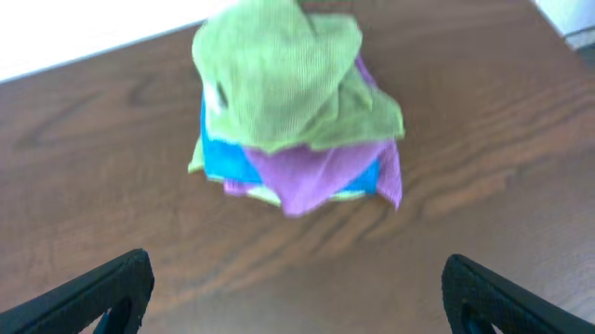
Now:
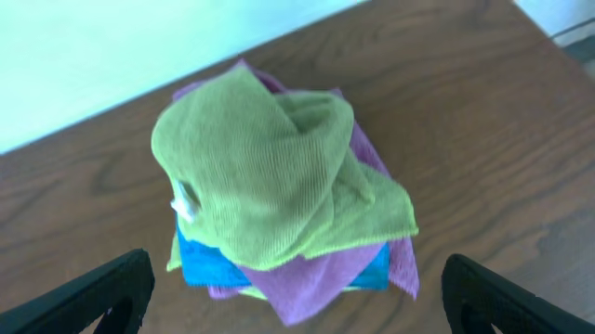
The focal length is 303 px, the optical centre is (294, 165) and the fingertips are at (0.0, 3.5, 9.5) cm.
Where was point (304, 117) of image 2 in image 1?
[323, 30]
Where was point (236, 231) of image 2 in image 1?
[257, 117]
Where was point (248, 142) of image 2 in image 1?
[277, 41]
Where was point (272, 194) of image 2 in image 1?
[291, 84]
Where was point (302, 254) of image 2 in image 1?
[309, 144]
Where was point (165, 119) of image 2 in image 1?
[205, 28]
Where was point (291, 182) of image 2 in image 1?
[307, 75]
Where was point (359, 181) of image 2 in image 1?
[361, 88]
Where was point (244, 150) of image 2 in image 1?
[272, 47]
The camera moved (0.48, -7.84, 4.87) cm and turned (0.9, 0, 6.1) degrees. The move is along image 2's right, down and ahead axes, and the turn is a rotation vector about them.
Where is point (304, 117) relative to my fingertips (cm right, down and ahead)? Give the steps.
In image 1: (323, 30)
Lens distortion: small
Corrected for the turn = (323, 30) rotated by (-0.9, 0, -6.1) degrees = (309, 33)
Disparity in y = 33 - 117 = -84 px
Pixels from centre = 33 - 165 = -132 px
Depth = (focal length * move down - pixels from centre * move ahead) / disparity = (303 * (-7.84) - (-132) * 4.87) / (-84) = (-2375.52 - (-642.84)) / (-84) = -1732.68 / (-84) = 20.6 cm
Right of the camera = (x - centre x) * depth / focal length = (304 - 294) * 20.6 / 303 = 0.7 cm
Down from the camera = (y - centre y) * depth / focal length = (117 - 165) * 20.6 / 303 = -3.3 cm
From the fingertips = (right, down, depth) - fingertips = (0.7, -3.3, 20.6) - (0.0, 3.5, 9.5) = (0.7, -6.8, 11.1) cm
Between the fingers? no
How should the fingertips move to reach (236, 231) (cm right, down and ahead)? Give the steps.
In image 1: (257, 117)
Lens distortion: small
Corrected for the turn = (257, 117) rotated by (-0.9, 0, -6.1) degrees = (252, 126)
Disparity in y = 126 - 231 = -105 px
Pixels from centre = 126 - 165 = -39 px
Depth = (focal length * move down - pixels from centre * move ahead) / disparity = (303 * (-7.84) - (-39) * 4.87) / (-105) = (-2375.52 - (-189.93)) / (-105) = -2185.59 / (-105) = 20.8 cm
Right of the camera = (x - centre x) * depth / focal length = (236 - 294) * 20.8 / 303 = -4.0 cm
Down from the camera = (y - centre y) * depth / focal length = (231 - 165) * 20.8 / 303 = 4.5 cm
From the fingertips = (right, down, depth) - fingertips = (-4.0, 4.5, 20.8) - (0.0, 3.5, 9.5) = (-4.0, 1.0, 11.3) cm
Between the fingers? no
